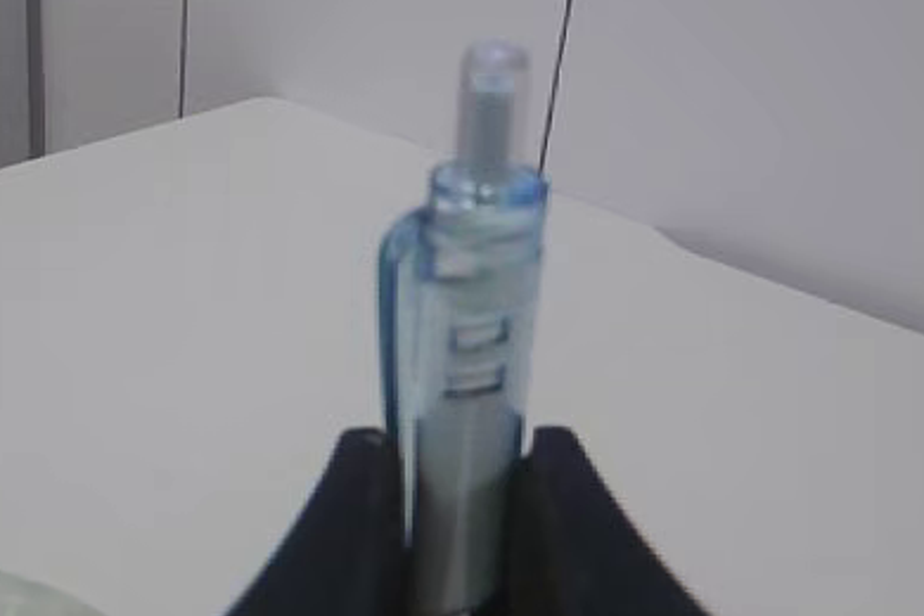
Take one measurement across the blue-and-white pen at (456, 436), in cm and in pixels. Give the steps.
True size ≈ 1.3 cm
Opposite edges: (389, 430), (519, 443)
Size in the image = √((519 − 389)² + (443 − 430)²) = 131 px
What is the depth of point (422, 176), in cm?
100.3
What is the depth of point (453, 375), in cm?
10.6
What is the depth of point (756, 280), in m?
0.891
